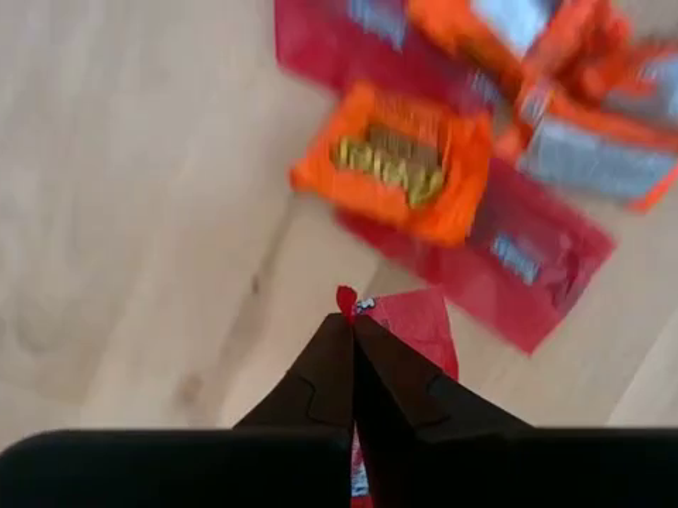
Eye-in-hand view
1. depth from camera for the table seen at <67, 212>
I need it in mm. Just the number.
185
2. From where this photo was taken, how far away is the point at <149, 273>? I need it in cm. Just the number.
19.3
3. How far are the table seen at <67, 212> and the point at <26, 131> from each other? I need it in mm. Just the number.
35
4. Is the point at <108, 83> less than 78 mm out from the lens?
nope
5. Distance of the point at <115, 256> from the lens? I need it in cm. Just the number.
19.0
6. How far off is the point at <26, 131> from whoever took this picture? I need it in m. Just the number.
0.177
